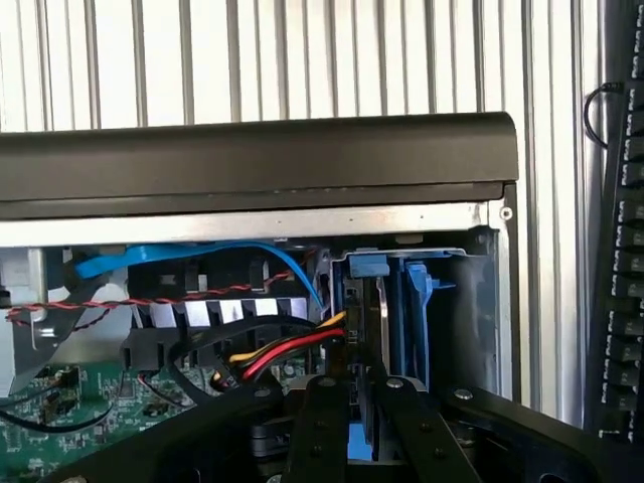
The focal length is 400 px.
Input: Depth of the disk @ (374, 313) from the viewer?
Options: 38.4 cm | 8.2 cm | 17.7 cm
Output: 17.7 cm
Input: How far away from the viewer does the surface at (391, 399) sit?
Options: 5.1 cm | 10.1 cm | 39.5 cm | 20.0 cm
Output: 10.1 cm
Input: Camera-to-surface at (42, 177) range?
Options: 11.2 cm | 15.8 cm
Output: 15.8 cm
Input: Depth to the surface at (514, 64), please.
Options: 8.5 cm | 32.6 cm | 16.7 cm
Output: 32.6 cm
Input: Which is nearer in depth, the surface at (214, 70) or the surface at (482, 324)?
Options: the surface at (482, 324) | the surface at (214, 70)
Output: the surface at (482, 324)
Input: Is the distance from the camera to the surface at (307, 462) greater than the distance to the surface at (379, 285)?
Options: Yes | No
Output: No
